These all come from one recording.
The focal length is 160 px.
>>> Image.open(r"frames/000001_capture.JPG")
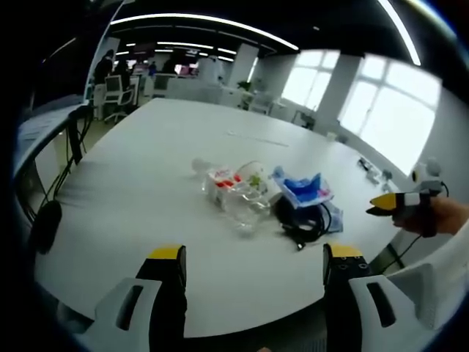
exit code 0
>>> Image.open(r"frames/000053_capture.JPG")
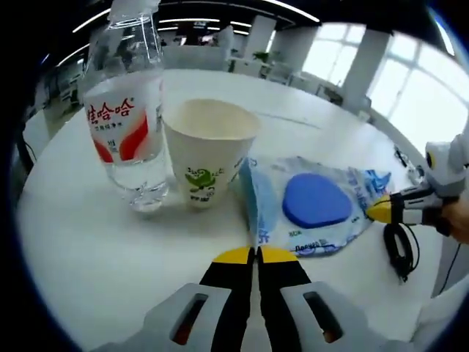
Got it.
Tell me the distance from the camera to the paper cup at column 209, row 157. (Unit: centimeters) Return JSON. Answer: {"answer_cm": 9}
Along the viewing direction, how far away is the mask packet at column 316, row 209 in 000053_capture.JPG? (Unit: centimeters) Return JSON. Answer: {"answer_cm": 16}
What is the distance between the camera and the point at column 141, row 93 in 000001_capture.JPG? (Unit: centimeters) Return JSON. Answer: {"answer_cm": 301}
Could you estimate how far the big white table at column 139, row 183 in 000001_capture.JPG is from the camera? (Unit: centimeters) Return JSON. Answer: {"answer_cm": 25}
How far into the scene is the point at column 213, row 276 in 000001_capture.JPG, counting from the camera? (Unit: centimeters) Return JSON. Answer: {"answer_cm": 17}
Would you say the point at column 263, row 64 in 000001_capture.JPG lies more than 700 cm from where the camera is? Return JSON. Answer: {"answer": false}
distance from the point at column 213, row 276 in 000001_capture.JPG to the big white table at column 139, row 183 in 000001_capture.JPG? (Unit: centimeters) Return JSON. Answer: {"answer_cm": 22}
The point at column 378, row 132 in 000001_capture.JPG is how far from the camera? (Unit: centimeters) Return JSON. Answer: {"answer_cm": 177}
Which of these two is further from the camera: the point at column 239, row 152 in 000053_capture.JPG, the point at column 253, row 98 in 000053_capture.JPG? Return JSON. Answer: {"answer": "point at column 253, row 98 in 000053_capture.JPG"}
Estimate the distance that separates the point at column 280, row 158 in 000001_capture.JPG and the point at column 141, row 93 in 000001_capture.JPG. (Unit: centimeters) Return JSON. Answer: {"answer_cm": 456}
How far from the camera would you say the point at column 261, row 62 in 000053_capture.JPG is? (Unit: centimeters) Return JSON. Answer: {"answer_cm": 262}
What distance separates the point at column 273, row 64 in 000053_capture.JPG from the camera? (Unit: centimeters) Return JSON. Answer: {"answer_cm": 232}
